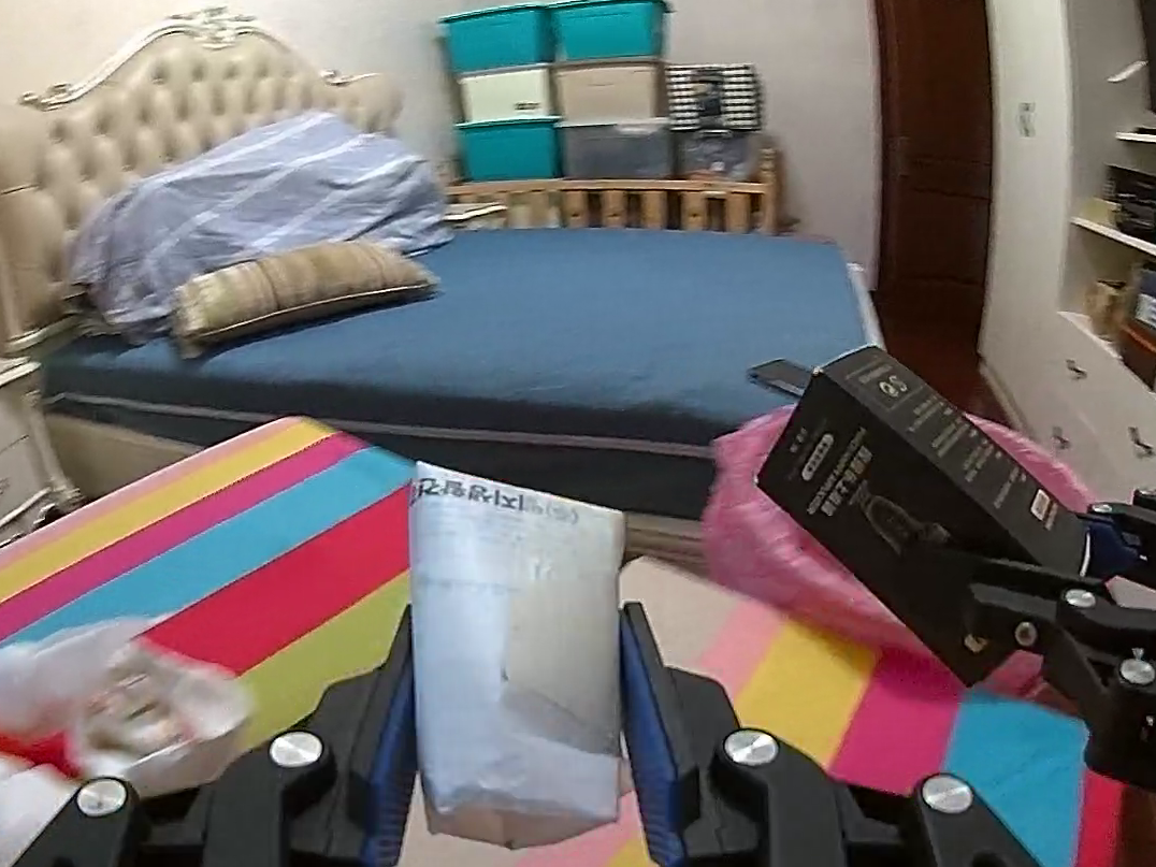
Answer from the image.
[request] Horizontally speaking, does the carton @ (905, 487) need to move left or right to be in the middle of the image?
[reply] left
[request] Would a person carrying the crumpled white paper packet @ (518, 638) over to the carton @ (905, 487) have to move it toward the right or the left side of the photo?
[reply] right
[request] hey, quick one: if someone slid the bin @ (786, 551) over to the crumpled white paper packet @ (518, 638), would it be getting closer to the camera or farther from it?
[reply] closer
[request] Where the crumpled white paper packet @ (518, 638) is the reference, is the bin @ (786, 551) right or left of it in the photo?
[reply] right
